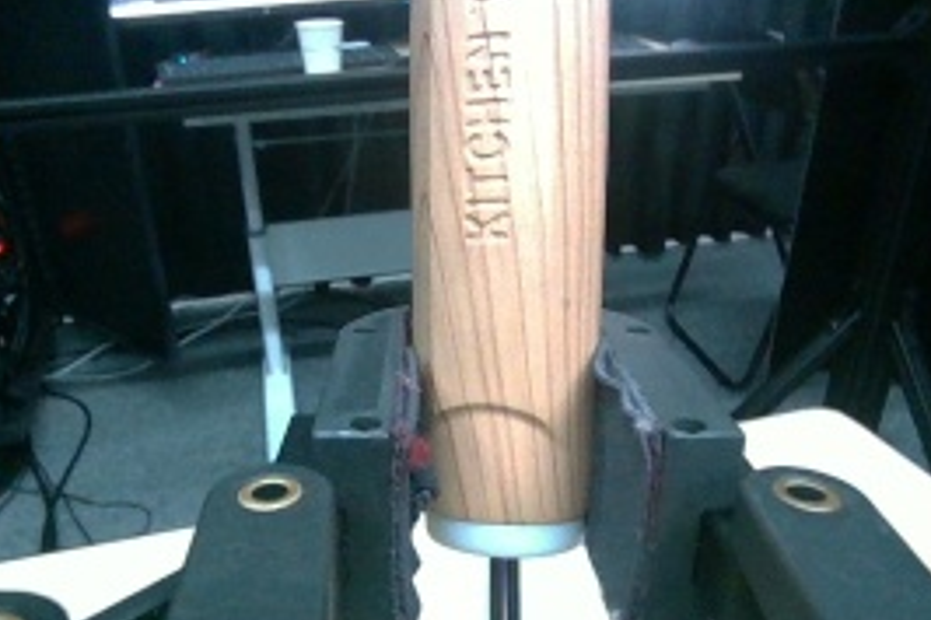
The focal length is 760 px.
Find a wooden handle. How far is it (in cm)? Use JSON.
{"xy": [509, 127], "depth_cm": 8.9}
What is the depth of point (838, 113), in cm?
125.9
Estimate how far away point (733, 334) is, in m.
1.970
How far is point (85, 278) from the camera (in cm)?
191.7
